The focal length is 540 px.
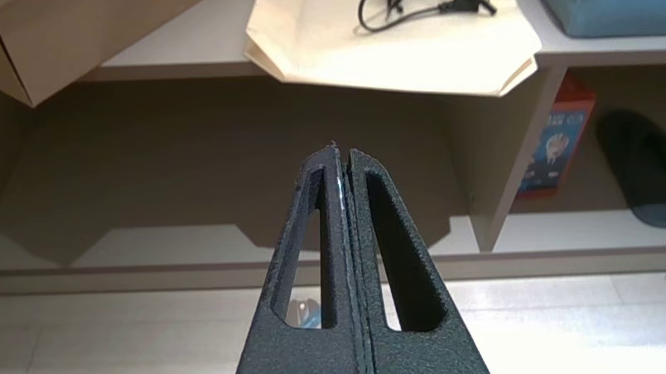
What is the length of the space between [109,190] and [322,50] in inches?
20.46

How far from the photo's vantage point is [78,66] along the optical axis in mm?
527

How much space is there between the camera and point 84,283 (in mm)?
820

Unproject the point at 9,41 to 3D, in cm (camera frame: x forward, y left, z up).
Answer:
(45.5, 28.6, 12.9)

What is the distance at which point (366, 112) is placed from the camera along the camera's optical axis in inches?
40.82

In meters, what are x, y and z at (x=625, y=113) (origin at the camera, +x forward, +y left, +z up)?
(1.049, -0.545, 0.137)

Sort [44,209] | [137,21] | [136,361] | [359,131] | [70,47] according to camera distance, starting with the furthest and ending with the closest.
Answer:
[359,131] > [44,209] > [136,361] > [137,21] > [70,47]

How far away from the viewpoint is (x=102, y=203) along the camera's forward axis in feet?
2.87

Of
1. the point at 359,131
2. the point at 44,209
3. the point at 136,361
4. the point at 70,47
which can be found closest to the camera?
the point at 70,47

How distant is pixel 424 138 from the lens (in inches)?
39.13

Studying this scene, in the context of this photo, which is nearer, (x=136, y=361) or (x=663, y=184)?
(x=136, y=361)

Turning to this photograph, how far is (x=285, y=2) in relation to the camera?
611 millimetres

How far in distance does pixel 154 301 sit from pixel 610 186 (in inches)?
30.68

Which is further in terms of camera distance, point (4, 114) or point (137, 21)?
point (4, 114)

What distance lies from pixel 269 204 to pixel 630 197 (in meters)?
0.59

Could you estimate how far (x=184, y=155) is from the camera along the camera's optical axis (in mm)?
952

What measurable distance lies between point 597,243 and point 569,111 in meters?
0.22

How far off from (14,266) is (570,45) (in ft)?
2.66

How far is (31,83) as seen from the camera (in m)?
0.49

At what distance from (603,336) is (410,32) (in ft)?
1.85

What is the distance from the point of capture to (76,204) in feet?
2.87

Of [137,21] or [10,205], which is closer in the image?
[137,21]

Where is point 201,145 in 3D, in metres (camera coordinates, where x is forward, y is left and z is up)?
(0.971, 0.241, 0.077)
